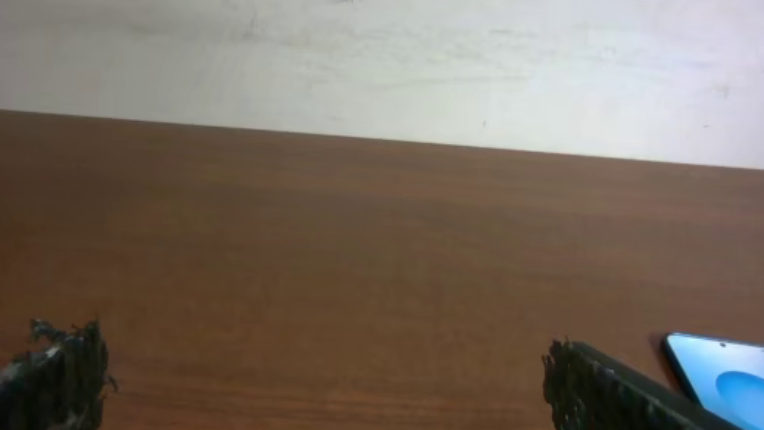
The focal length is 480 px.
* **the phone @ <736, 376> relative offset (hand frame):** right 26.1 cm, down 17.0 cm and forward 15.4 cm
